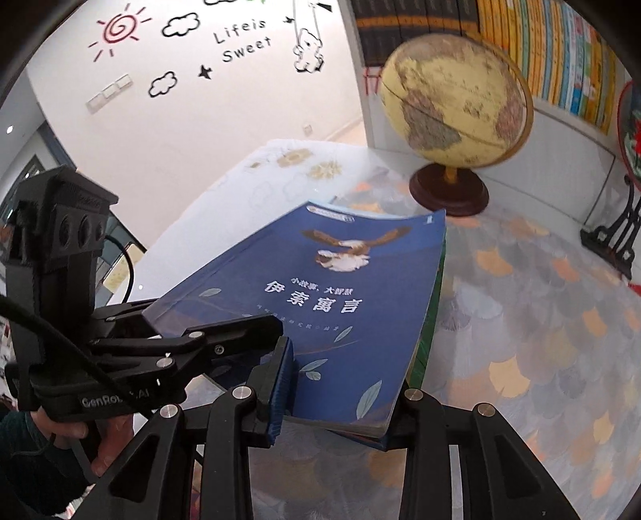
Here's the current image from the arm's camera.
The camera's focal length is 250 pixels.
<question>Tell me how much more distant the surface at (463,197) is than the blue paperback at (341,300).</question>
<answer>16.1 centimetres.</answer>
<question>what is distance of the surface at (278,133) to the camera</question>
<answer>Estimated at 150.5 centimetres.</answer>
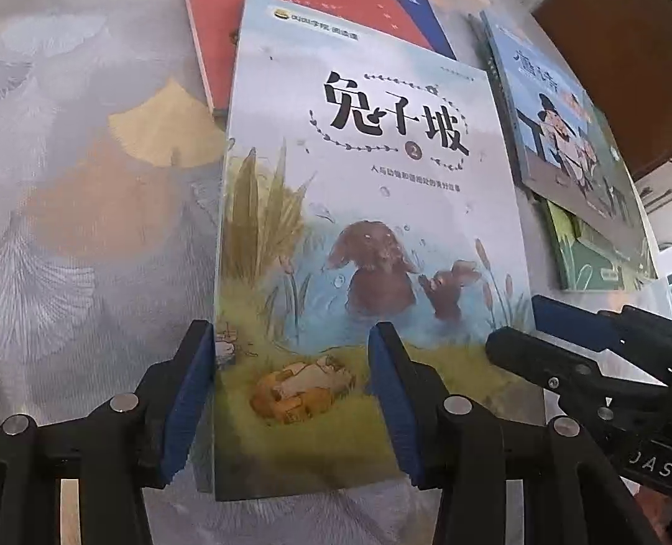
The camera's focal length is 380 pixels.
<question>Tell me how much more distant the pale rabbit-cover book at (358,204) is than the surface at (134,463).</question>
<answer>9.2 centimetres.</answer>
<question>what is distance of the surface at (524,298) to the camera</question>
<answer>Estimated at 18.9 centimetres.</answer>
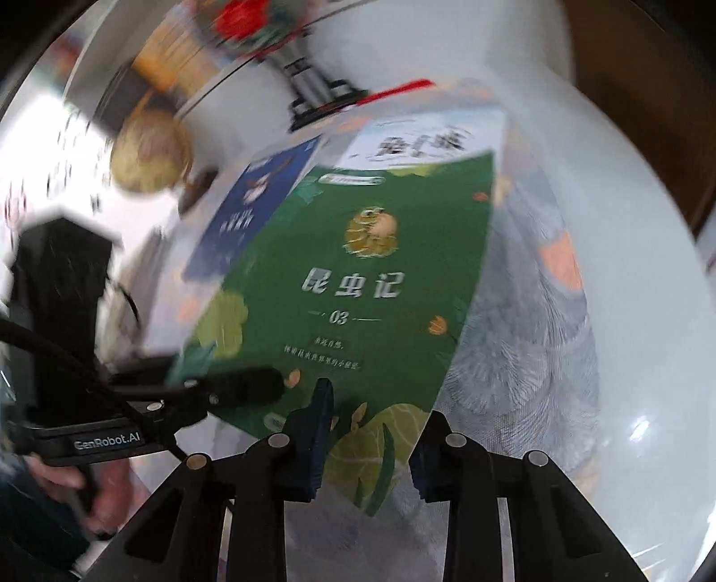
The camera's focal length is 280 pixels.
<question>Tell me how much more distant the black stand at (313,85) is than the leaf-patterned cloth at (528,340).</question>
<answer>20.2 centimetres.</answer>
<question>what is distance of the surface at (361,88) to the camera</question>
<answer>Estimated at 34.1 centimetres.</answer>
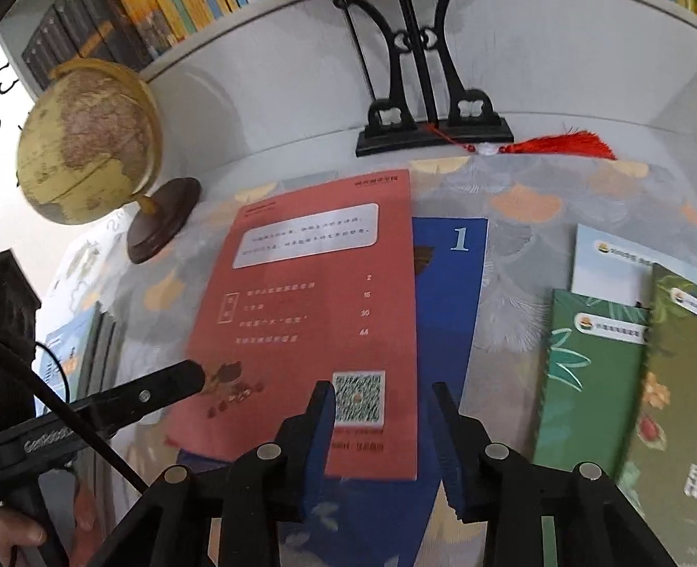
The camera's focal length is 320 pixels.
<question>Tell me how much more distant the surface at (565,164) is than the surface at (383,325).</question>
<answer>4.3 centimetres.</answer>
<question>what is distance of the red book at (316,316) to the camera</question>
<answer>Estimated at 19.1 centimetres.</answer>
